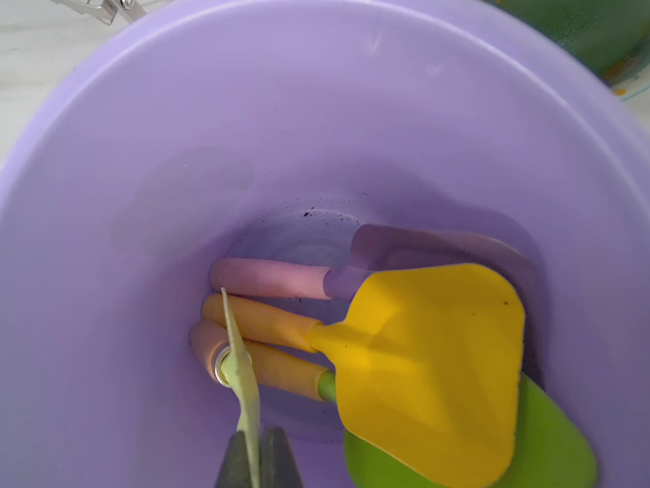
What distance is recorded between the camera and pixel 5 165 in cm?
10.5

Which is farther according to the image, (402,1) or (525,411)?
(525,411)

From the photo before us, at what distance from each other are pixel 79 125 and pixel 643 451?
178mm

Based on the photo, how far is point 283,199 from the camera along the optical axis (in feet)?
0.799

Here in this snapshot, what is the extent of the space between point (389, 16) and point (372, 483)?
15.7 centimetres

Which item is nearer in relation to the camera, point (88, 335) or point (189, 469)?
point (88, 335)

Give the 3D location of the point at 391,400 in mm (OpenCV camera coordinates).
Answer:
(25, 58, 149)

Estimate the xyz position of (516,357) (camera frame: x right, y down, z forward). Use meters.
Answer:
(0.057, 0.033, 0.123)

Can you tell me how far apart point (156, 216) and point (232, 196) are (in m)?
0.051

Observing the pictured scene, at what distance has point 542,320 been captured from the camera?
0.127 m

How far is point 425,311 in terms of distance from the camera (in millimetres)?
148

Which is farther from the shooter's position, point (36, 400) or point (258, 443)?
point (36, 400)

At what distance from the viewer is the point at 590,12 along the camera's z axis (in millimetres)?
212

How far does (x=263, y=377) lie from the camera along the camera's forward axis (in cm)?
21.4

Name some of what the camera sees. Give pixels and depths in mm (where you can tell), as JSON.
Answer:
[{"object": "pale green trowel", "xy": [242, 366]}, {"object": "yellow trowel", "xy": [424, 366], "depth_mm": 143}, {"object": "purple trowel", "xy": [271, 277], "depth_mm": 223}, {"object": "lilac bucket", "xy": [147, 117], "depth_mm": 128}]

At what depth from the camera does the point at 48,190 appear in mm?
116

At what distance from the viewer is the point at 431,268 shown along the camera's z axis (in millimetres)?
149

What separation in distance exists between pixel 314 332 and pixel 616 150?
0.141 meters
